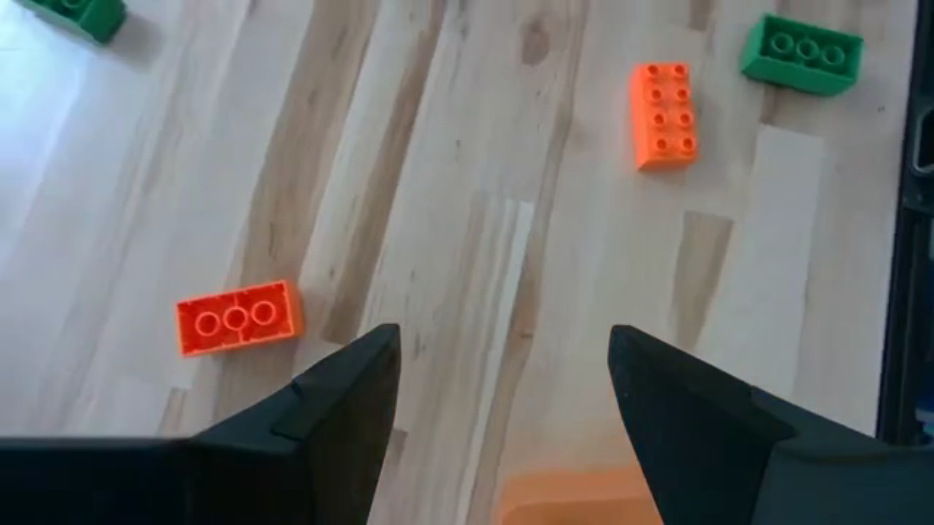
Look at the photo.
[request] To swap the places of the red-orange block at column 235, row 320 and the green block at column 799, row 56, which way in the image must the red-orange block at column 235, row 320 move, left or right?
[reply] Right.
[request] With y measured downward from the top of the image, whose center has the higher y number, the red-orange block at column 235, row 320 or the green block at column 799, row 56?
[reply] The red-orange block.
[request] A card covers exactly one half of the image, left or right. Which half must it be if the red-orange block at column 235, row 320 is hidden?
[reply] Left.
